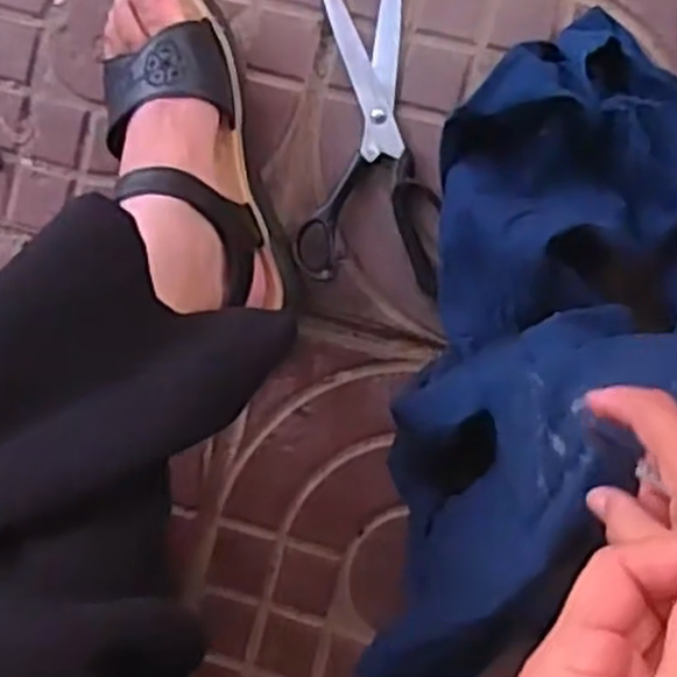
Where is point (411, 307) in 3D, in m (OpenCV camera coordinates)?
(0.051, -0.022, 0.631)

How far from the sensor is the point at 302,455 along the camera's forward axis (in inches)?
25.99

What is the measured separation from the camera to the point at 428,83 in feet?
2.003

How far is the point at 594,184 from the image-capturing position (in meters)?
0.550

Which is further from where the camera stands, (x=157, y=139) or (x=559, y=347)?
(x=157, y=139)

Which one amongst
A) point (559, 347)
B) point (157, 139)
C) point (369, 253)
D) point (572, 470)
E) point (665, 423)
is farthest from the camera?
point (369, 253)

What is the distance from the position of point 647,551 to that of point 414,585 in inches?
10.17

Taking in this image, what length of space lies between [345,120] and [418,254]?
0.342ft

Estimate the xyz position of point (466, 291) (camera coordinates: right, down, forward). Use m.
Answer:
(0.079, -0.029, 0.562)

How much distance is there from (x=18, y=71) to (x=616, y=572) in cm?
56.2

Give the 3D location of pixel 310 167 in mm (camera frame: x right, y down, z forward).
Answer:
(-19, -118, 636)

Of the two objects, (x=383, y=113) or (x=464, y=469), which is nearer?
(x=464, y=469)

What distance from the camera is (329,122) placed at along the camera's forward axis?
0.627m

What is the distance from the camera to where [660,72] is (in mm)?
562

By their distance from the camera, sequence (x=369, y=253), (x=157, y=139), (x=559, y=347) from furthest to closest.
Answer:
(x=369, y=253) → (x=157, y=139) → (x=559, y=347)

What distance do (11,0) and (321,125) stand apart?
241 millimetres

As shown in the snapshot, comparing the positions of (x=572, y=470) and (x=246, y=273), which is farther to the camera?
(x=246, y=273)

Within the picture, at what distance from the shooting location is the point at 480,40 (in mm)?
598

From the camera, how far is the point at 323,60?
24.54 inches

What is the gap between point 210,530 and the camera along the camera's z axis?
677 millimetres

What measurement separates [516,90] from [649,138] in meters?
0.086

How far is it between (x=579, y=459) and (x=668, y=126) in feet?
0.722

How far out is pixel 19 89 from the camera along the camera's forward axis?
2.222 ft
